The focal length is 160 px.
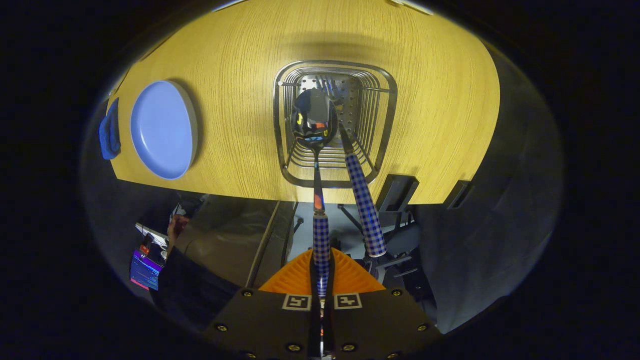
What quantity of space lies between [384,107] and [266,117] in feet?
0.467

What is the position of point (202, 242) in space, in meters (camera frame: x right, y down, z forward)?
(-0.282, 0.166, 0.290)

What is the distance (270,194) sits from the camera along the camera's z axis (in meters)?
0.267

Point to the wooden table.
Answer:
[240,64]

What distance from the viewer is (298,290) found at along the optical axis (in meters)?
0.074

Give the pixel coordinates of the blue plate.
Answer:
(162,129)

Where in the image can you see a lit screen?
(144, 270)

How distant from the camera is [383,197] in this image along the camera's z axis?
0.255 m

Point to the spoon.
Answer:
(315, 120)

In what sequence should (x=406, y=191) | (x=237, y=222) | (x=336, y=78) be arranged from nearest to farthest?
(x=336, y=78) < (x=406, y=191) < (x=237, y=222)

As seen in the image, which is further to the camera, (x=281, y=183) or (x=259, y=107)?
(x=281, y=183)

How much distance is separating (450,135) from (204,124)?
35.6 cm

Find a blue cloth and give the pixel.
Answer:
(109,132)

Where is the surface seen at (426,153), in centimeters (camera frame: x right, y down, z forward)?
(15.8, -4.7, 20.6)

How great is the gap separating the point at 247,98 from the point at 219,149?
9.7 cm

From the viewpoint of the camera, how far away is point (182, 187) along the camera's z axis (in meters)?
0.260

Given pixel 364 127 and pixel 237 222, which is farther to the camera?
pixel 237 222

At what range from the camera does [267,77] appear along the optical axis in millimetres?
144

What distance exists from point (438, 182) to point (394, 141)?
0.447 feet

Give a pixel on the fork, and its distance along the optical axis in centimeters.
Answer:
(364, 200), 11.9 centimeters

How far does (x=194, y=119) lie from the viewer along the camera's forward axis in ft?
0.521

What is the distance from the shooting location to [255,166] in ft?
0.748

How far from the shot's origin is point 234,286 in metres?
0.201
